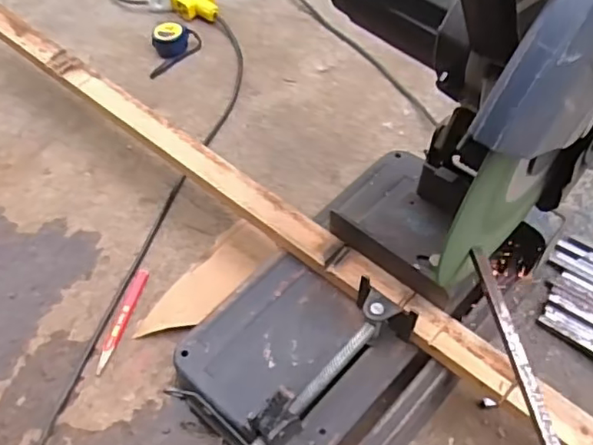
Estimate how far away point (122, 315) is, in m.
0.771
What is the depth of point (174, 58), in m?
1.020
